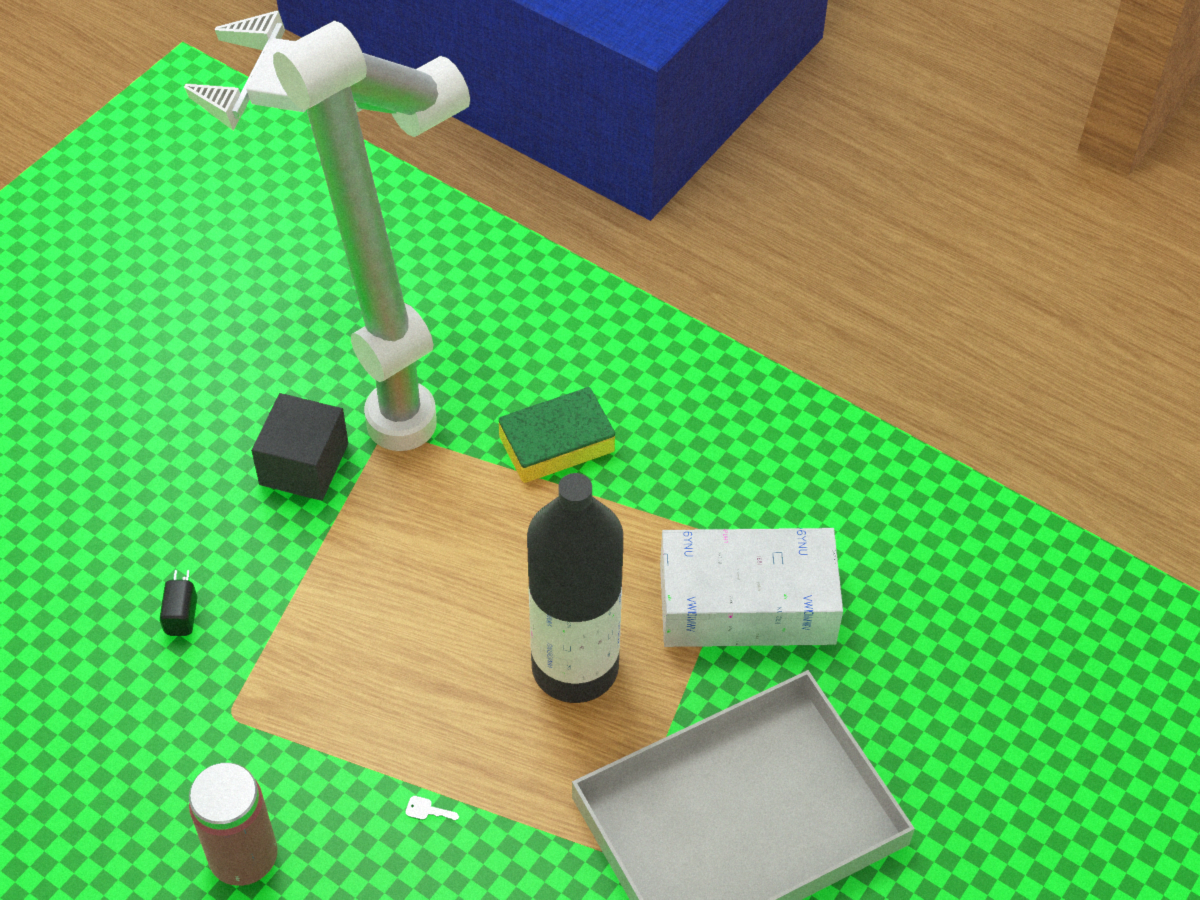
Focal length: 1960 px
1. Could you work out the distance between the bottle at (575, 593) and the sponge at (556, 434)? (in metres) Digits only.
0.35
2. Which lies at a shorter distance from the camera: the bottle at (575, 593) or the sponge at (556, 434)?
bottle
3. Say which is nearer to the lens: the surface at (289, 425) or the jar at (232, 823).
jar at (232, 823)
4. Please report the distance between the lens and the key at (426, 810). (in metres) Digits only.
1.87
